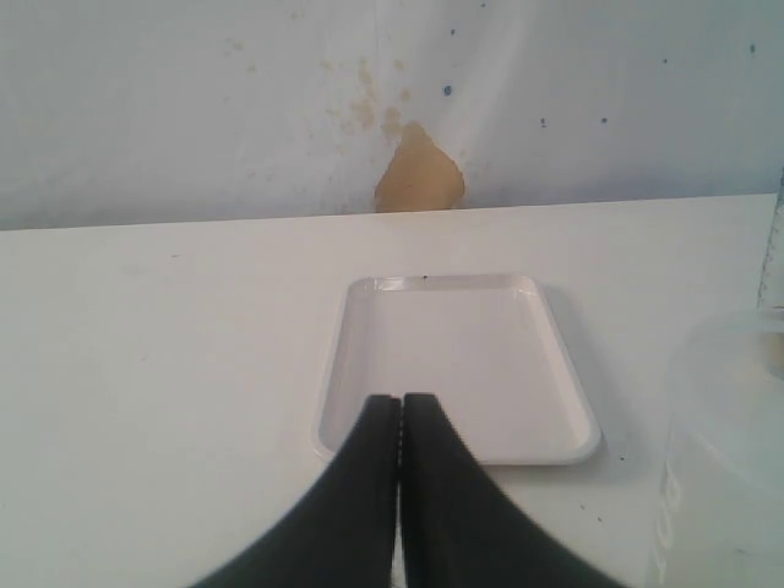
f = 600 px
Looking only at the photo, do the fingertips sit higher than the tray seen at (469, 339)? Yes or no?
No
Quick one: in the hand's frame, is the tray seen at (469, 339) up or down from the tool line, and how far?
5.9 inches down
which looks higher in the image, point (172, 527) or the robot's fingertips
The robot's fingertips
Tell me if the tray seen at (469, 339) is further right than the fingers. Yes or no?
Yes
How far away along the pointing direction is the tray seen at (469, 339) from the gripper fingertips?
12.9 inches
